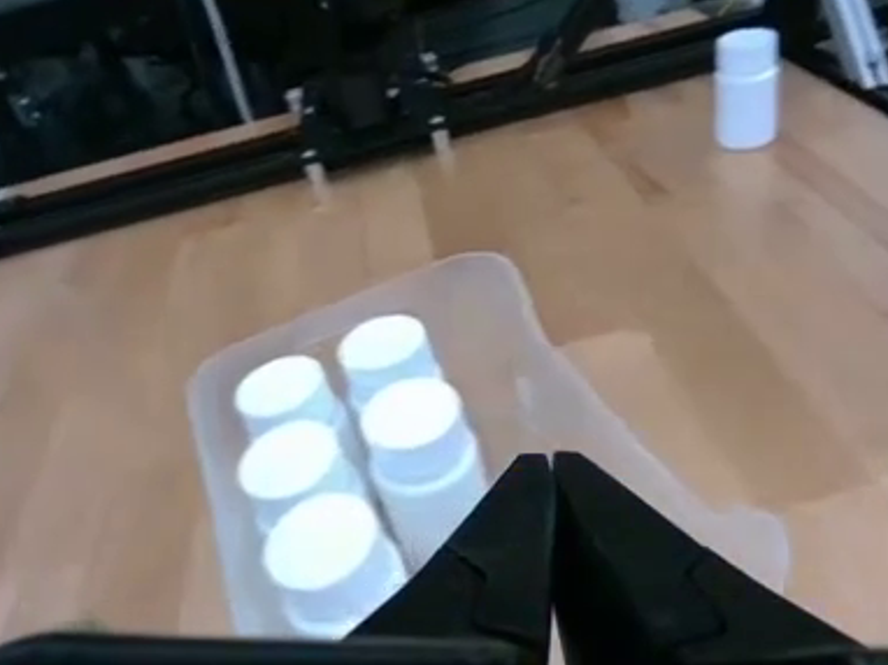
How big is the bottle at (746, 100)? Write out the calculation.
Actual span ≈ 7.8 cm
Edge pixels: (746, 29), (746, 149)
Span in pixels = 149 − 29 = 120 px
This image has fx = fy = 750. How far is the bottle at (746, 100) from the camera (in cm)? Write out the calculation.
Depth = focal length × actual span / span in pixels = 750 × 7.8 / 120 = 48.8 cm
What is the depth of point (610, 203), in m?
0.502
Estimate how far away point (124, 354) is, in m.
0.475
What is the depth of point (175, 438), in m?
0.398
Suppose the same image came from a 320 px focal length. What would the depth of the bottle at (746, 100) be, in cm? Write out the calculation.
Depth = focal length × actual span / span in pixels = 320 × 7.8 / 120 = 20.8 cm
